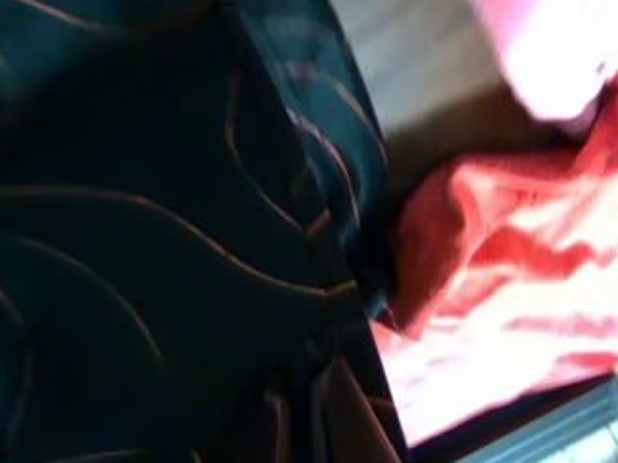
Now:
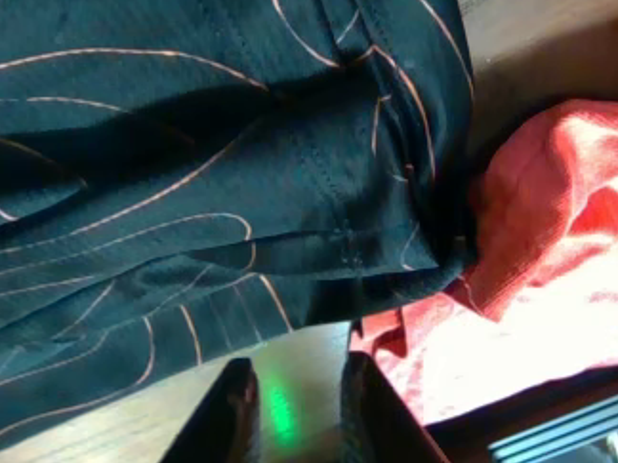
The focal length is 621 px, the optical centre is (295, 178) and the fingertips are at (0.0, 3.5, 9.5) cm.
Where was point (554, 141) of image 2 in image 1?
[450, 192]
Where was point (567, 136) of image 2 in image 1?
[462, 186]
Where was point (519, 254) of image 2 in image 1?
[429, 283]
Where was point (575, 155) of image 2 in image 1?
[471, 200]
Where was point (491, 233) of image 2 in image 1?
[407, 268]
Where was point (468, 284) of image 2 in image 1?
[391, 311]
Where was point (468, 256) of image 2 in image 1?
[389, 287]
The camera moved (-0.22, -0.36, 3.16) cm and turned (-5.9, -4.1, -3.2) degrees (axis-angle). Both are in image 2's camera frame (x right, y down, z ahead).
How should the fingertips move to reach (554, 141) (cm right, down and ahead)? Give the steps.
Match in image 1: (450, 192)
Lens distortion: small
With the camera's turn undone = (450, 192) rotated by (5.9, 4.1, 3.2) degrees = (499, 138)
Parallax in x = 499 - 554 = -55 px
Pixels from centre = 499 - 295 = 204 px
Depth = (focal length · move right - pixels from centre · move ahead) / parallax = (621 · (-0.22) - 204 · 3.16) / (-55) = (-136.62 - 644.64) / (-55) = -781.26 / (-55) = 14.2 cm
Right of the camera = (x - centre x) · depth / focal length = (554 - 295) · 14.2 / 621 = 5.9 cm
Down from the camera = (y - centre y) · depth / focal length = (141 - 178) · 14.2 / 621 = -0.8 cm
Offset = (right, down, depth) - fingertips = (5.9, -0.8, 14.2) - (0.0, 3.5, 9.5) = (5.9, -4.3, 4.7) cm
Would the fingertips close on that exact spot? no
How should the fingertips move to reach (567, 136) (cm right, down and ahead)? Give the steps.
Match in image 1: (462, 186)
Lens distortion: small
With the camera's turn undone = (462, 186) rotated by (5.9, 4.1, 3.2) degrees = (512, 132)
Parallax in x = 512 - 567 = -55 px
Pixels from centre = 512 - 295 = 217 px
Depth = (focal length · move right - pixels from centre · move ahead) / parallax = (621 · (-0.22) - 217 · 3.16) / (-55) = (-136.62 - 685.72) / (-55) = -822.34 / (-55) = 15.0 cm
Right of the camera = (x - centre x) · depth / focal length = (567 - 295) · 15.0 / 621 = 6.6 cm
Down from the camera = (y - centre y) · depth / focal length = (136 - 178) · 15.0 / 621 = -1.0 cm
Offset = (right, down, depth) - fingertips = (6.6, -1.0, 15.0) - (0.0, 3.5, 9.5) = (6.6, -4.5, 5.5) cm
Would the fingertips close on that exact spot? no
